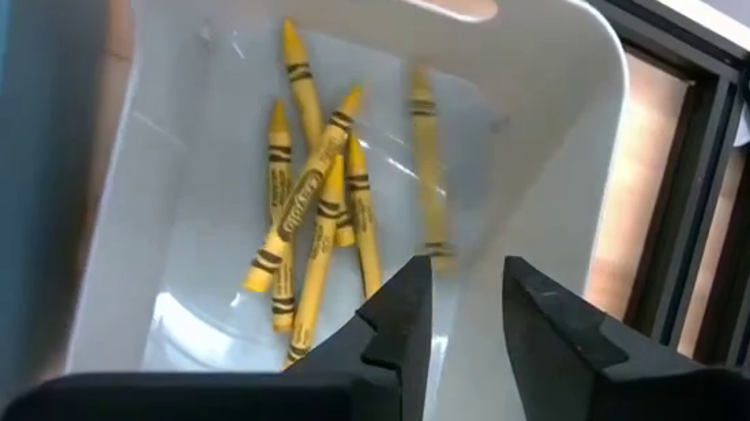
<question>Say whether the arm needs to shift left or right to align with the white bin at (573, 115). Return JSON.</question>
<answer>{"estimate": "right"}</answer>
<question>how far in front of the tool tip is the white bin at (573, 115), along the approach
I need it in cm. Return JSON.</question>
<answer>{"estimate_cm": 5.2}</answer>
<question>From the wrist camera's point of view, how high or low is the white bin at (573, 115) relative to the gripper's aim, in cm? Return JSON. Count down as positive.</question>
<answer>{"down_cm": -3.3}</answer>
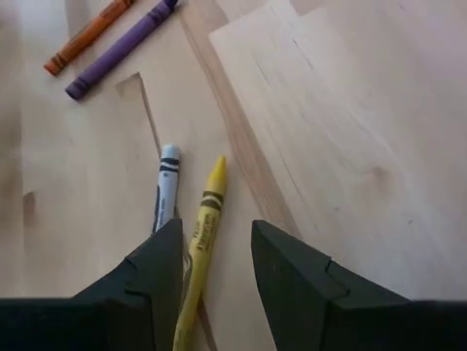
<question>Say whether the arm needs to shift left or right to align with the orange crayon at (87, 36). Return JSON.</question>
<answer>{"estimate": "left"}</answer>
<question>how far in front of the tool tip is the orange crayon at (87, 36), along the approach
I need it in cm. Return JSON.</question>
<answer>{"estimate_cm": 12.8}</answer>
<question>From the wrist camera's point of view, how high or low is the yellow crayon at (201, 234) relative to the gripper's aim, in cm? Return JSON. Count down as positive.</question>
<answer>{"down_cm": 0.8}</answer>
